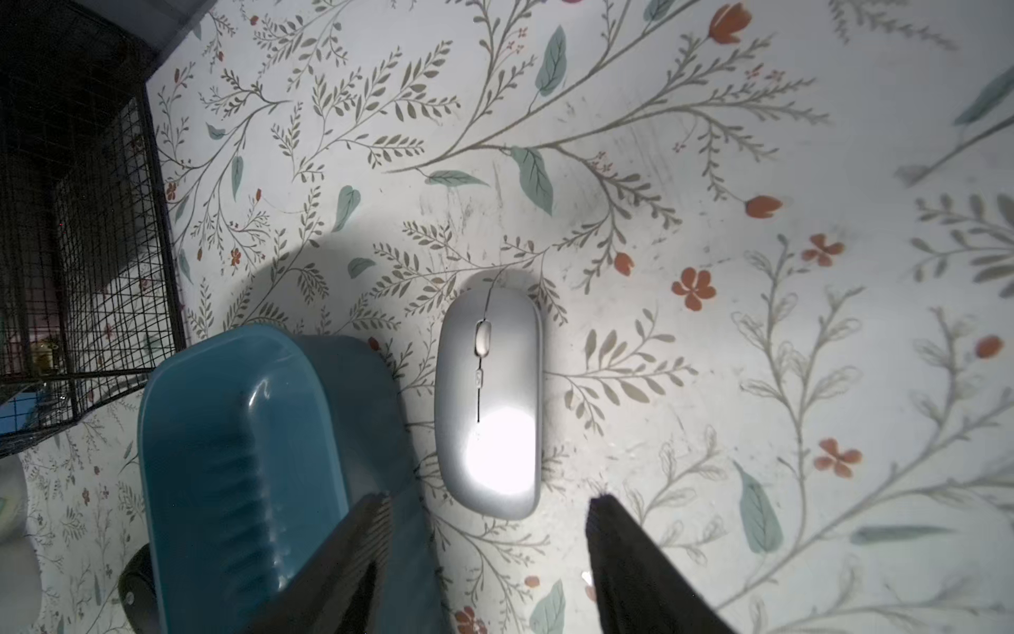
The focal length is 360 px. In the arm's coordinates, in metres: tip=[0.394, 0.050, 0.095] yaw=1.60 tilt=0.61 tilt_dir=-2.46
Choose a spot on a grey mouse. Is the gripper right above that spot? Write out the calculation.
Grey mouse: at (487, 406)
Where the gripper would land: (565, 418)
Offset right in the picture ≈ -0.033 m
Offset up in the picture ≈ 0.008 m
Picture right, in the arm's axes = (cos(yaw), sin(yaw)) = (cos(1.60), sin(1.60)) = (-0.029, 1.000)
Picture up, in the arm's axes = (-sin(yaw), cos(yaw)) = (-1.000, -0.029)
Move = offset right × picture right + offset up × picture up = -0.033 × (-0.029, 1.000) + 0.008 × (-1.000, -0.029) = (-0.007, -0.033) m
Target = tip + move = (0.394, 0.050) + (-0.007, -0.033) = (0.387, 0.017) m
Length of the move = √((-0.007)² + (-0.033)²) = 0.034 m
Lined up (within 0.02 m)? 0.034 ≥ 0.02, so no
